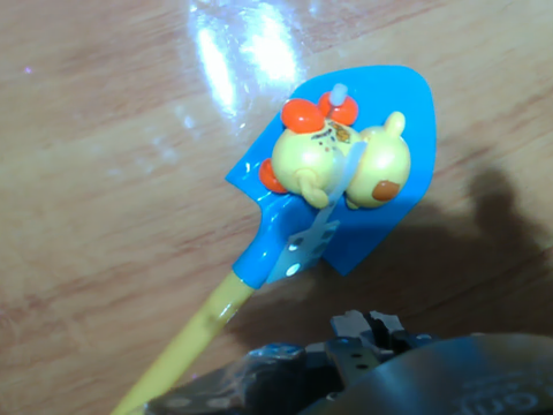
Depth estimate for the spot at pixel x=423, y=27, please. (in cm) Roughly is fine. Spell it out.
Thirty-one centimetres
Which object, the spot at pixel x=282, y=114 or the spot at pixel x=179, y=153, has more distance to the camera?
The spot at pixel x=179, y=153
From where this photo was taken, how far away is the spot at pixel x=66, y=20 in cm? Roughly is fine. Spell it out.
Thirty-one centimetres
